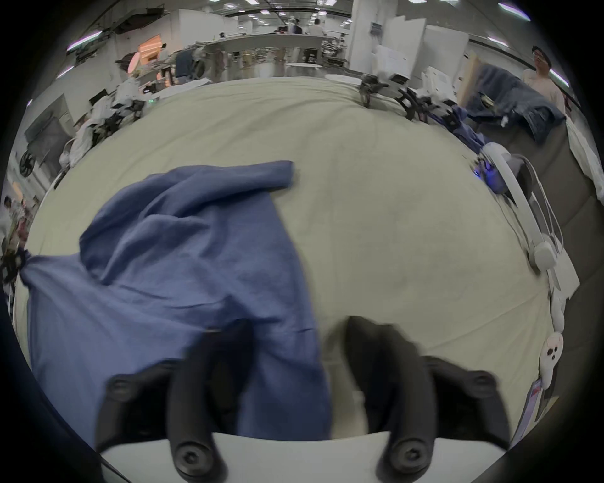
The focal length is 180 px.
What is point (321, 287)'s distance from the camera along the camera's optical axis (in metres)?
0.114

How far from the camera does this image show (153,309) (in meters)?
0.089

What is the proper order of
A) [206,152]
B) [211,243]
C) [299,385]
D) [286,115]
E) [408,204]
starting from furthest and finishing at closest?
[286,115] → [206,152] → [408,204] → [211,243] → [299,385]

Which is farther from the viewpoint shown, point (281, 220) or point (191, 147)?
point (191, 147)

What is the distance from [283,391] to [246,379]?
23 mm

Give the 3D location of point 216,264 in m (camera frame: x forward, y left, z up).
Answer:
(0.112, 0.058, -0.015)

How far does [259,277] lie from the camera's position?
0.110 metres

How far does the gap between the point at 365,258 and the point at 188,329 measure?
131 mm

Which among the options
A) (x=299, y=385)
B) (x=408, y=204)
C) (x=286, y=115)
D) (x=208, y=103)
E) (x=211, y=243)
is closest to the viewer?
(x=299, y=385)

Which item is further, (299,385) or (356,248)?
(356,248)

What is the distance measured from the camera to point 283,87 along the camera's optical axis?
355 millimetres

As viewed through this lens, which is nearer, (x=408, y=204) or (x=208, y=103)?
(x=408, y=204)

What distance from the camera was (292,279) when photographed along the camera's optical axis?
0.361 feet

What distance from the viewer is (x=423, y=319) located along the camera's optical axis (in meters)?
0.104

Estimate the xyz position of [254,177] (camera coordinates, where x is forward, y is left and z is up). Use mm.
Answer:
(143, 41, 55)

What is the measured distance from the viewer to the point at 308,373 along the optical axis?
0.086m

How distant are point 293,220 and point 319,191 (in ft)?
0.131

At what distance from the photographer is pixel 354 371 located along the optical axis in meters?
0.082

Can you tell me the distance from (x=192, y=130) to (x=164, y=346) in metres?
0.301

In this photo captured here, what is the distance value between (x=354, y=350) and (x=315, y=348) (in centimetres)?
2.3

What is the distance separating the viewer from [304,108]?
267 mm

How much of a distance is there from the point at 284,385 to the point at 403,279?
11.0 centimetres

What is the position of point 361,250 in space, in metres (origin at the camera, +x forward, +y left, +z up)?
(0.130, -0.045, -0.006)
